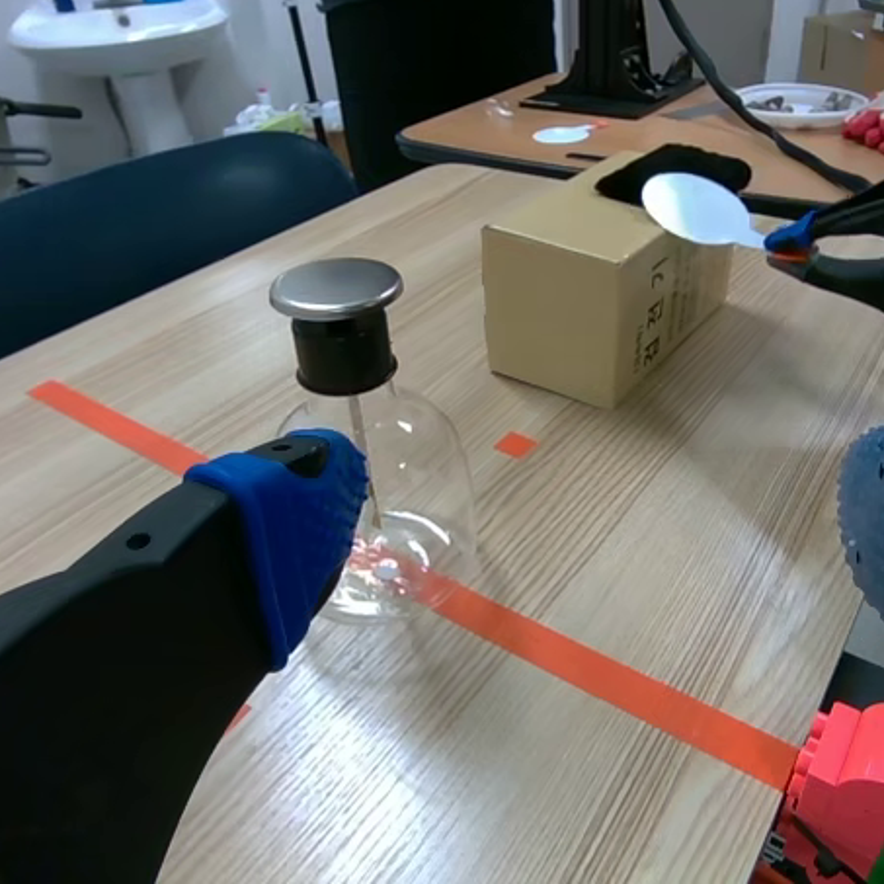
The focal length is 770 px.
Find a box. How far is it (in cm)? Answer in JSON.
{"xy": [596, 293], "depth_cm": 44.0}
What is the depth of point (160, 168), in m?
0.71
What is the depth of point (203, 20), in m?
2.24
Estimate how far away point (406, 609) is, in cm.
35.5
